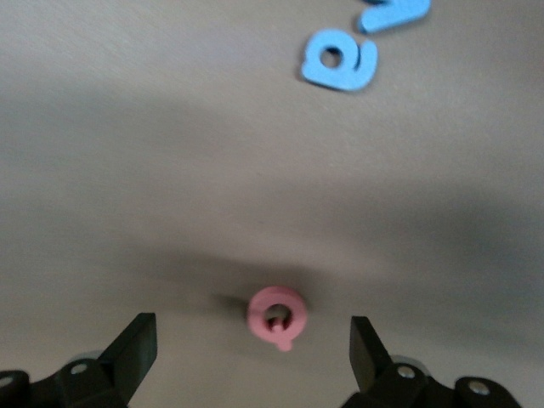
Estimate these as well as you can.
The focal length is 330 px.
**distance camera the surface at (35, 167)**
Roughly 0.162 m from the viewpoint.

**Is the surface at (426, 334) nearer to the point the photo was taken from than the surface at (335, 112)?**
No.

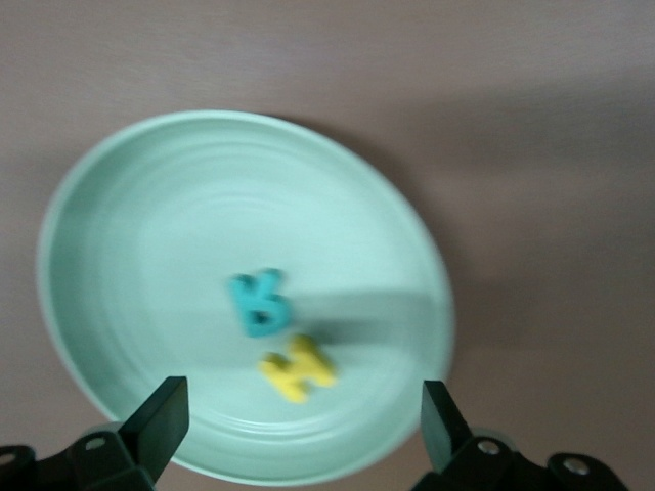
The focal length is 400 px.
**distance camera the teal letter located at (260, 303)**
Roughly 0.200 m from the viewpoint.

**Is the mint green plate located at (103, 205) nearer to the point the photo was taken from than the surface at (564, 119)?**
No.

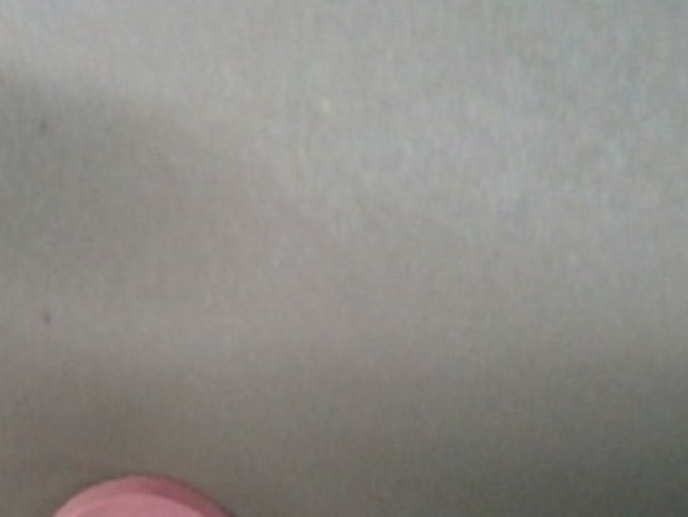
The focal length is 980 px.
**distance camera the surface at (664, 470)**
Roughly 0.149 m from the viewpoint.

